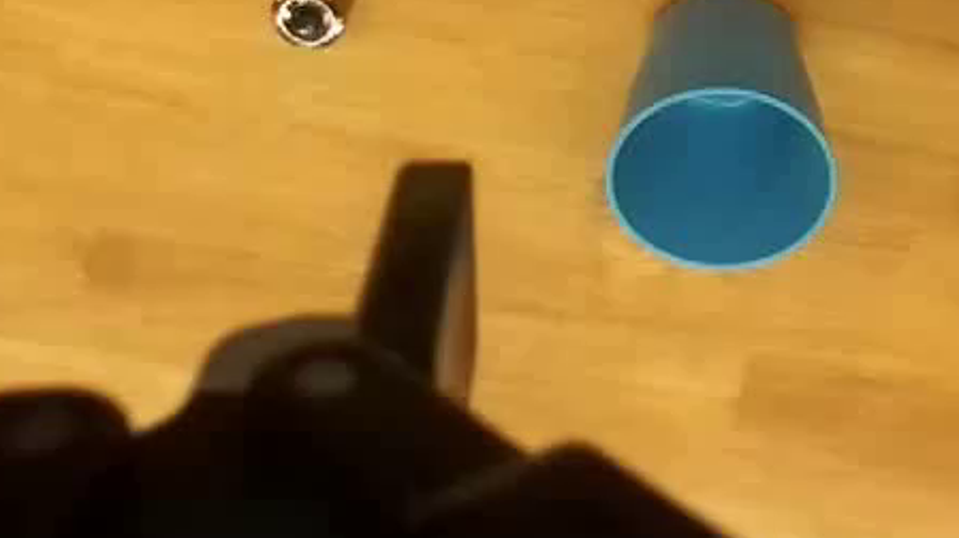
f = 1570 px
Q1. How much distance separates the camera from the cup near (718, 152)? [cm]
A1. about 57.5 centimetres

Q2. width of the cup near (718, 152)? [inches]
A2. about 2.9 inches

